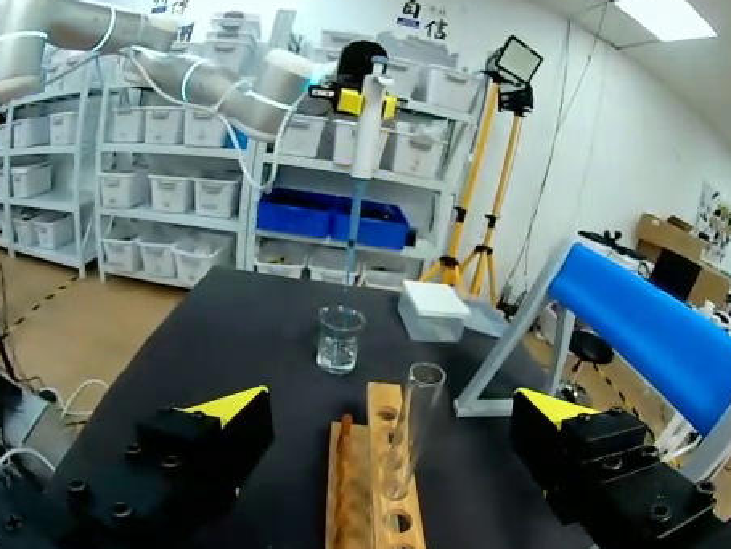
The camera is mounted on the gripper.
- Compare the depth of the spot at pixel (318,519) and the spot at pixel (317,214). Which is farther? Reply in plain English.
- I think the spot at pixel (317,214).
- I'd like the distance from the camera to the spot at pixel (333,410). Give it in mm. Reply in plain English.
- Looks like 412 millimeters.
- What's the depth to the spot at pixel (442,538), in mm? Reply in plain English.
- 249 millimeters from the camera.
- Of the spot at pixel (262,148) and the spot at pixel (384,411), which one is farther from the camera? Reply in plain English.
- The spot at pixel (262,148) lies farther out.
